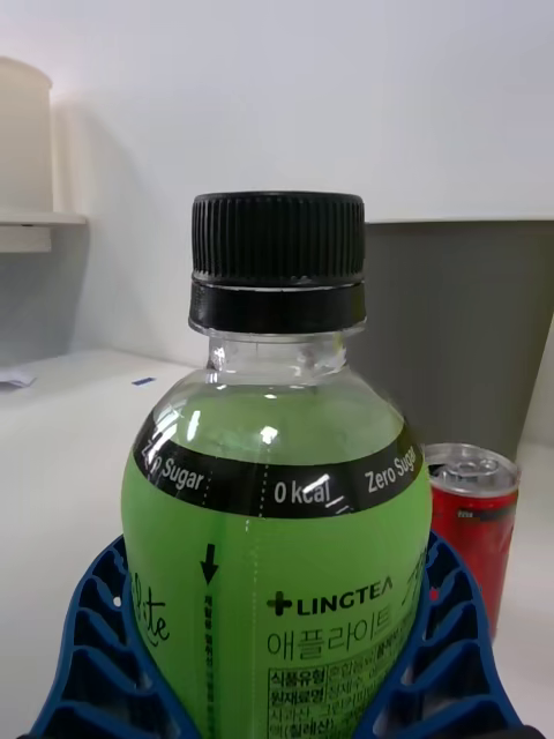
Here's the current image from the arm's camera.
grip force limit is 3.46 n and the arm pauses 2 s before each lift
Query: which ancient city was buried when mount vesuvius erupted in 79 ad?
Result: pompeii was buried by that eruption, along with nearby herculaneum.
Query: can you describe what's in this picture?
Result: a green drink bottle with a black cap sits between blue gripper fingers, with a red can and a big gray container behind it.
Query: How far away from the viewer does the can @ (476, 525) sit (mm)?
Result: The range from the camera to the can @ (476, 525) is 210 millimeters.
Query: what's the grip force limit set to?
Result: 3.46 n
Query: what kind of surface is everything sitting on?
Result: it's a plain white surface with a white wall behind it.
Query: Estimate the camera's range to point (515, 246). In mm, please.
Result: The photo places point (515, 246) at a depth of 273 millimeters.
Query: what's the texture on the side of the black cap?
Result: fine vertical ridges
